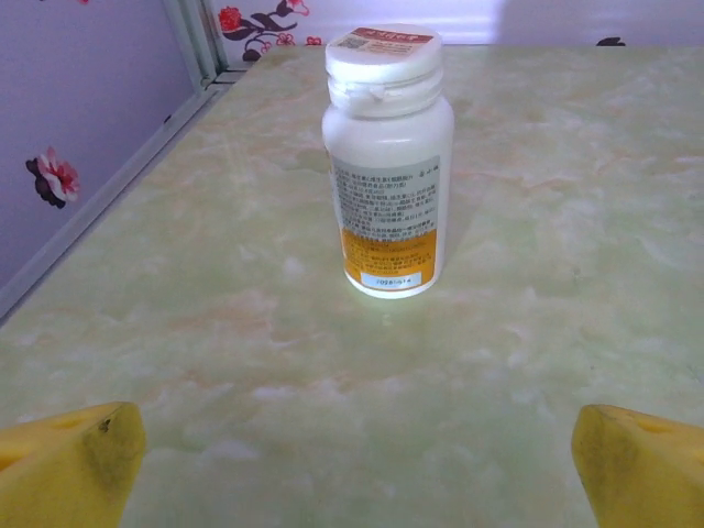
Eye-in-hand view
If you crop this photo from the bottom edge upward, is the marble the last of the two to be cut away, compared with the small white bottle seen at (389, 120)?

no

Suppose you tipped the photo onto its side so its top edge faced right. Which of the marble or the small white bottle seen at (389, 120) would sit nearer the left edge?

the marble

